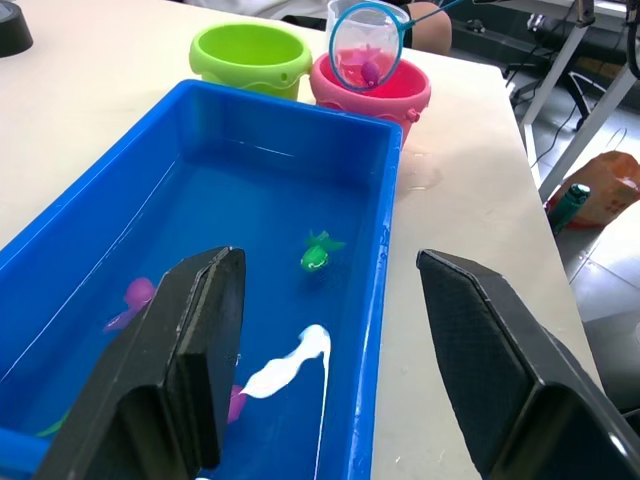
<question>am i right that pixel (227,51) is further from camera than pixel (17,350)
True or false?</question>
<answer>True</answer>
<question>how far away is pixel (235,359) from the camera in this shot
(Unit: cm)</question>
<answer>Around 8.2 centimetres</answer>
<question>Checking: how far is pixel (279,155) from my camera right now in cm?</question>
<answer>Around 35.4 centimetres</answer>
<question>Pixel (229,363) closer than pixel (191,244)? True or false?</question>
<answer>True</answer>
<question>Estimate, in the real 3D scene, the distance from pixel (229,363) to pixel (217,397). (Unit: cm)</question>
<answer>Around 1.1 centimetres</answer>
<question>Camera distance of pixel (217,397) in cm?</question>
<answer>Around 6.5 centimetres</answer>
